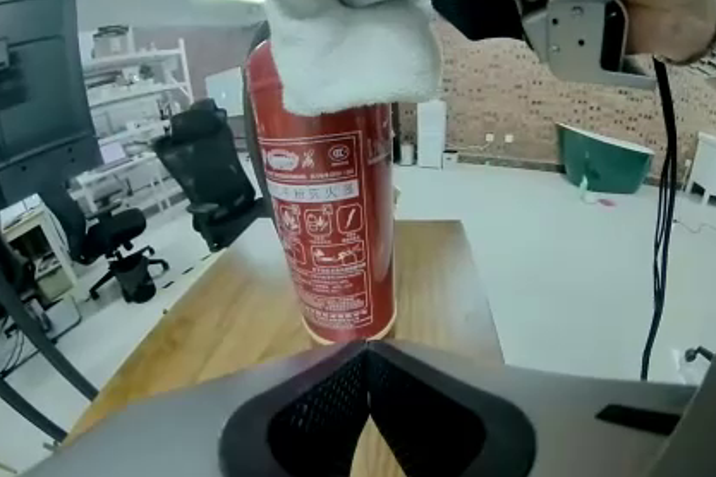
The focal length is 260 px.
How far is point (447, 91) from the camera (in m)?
3.127
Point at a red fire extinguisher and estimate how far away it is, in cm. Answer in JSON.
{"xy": [330, 223], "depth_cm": 21.6}
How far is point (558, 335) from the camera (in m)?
1.033
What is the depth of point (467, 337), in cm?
35.2
